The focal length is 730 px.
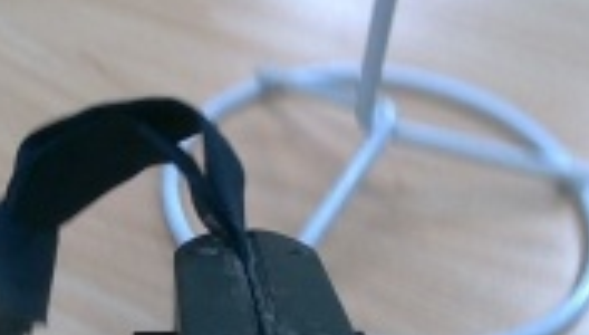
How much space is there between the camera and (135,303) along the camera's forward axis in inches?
7.52

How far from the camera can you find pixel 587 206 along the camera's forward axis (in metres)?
0.242

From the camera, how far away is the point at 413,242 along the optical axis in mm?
223

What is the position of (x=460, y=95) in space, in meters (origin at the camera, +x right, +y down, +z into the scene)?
(0.059, -0.025, 0.284)

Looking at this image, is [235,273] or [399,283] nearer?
[235,273]

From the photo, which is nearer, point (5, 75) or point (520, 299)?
point (520, 299)

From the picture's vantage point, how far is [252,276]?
10.1 cm

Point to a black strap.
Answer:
(102, 165)

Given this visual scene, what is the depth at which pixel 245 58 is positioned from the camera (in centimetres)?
29.5

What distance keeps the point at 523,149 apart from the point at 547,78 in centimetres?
5.3

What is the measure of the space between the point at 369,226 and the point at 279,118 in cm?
6.0

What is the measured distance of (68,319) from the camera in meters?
0.184

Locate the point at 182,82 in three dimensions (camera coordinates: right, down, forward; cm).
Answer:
(-4.3, -3.2, 27.8)

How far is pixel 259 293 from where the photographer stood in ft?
0.308

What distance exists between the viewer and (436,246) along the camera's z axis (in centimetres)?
22.3

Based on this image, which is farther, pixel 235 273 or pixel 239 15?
pixel 239 15

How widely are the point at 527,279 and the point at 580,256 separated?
21 mm

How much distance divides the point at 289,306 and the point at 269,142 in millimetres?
167
